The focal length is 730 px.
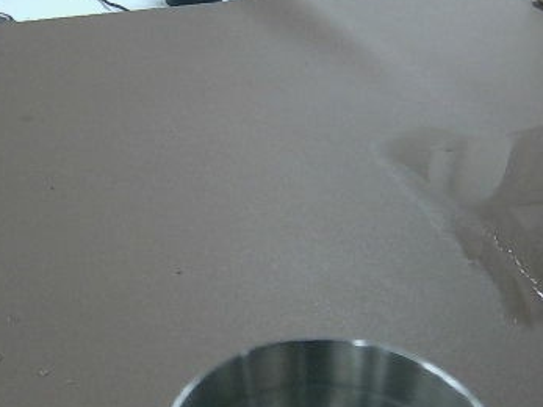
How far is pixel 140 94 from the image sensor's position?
1.500 feet

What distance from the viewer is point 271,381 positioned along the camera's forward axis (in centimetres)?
20.3

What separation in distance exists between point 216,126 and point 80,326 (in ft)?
0.58

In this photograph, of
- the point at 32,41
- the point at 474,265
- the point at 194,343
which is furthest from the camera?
the point at 32,41

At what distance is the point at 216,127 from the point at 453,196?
0.14 metres

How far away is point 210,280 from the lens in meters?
0.31

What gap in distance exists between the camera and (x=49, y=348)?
27.2 cm

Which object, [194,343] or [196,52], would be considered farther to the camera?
[196,52]

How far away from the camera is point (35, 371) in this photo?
26.2cm

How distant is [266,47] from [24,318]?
31.0cm

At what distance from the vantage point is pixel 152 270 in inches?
12.40

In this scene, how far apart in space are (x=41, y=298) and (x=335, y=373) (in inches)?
5.70

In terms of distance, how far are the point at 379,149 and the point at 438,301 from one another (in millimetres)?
130

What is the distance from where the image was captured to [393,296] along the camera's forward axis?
1.021 ft

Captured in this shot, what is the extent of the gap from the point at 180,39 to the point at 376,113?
165mm

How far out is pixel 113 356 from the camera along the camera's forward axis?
27.1cm

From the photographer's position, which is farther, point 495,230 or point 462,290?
point 495,230

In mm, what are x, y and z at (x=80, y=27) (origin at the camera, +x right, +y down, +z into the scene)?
(-141, -130, 543)

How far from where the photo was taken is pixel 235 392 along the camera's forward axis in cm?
19.9

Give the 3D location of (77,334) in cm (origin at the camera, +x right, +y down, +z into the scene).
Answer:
(-7.5, 5.1, 27.9)

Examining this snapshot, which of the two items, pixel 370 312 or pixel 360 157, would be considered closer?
pixel 370 312

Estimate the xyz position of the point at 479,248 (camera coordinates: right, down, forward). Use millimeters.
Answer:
(98, 21, 345)

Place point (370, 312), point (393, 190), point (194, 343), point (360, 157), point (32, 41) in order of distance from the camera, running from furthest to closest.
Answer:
1. point (32, 41)
2. point (360, 157)
3. point (393, 190)
4. point (370, 312)
5. point (194, 343)
